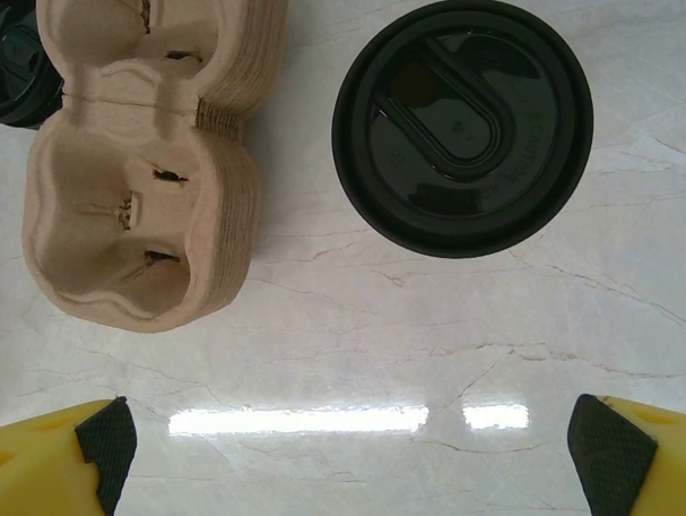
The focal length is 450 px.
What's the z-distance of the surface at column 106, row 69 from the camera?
202 mm.

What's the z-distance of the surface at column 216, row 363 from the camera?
304 mm.

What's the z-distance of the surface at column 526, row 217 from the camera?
150 mm.

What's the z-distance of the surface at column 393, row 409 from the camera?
283 mm.

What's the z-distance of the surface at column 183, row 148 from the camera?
210 mm.

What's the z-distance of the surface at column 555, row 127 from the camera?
140 mm.

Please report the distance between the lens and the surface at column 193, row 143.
196 mm.

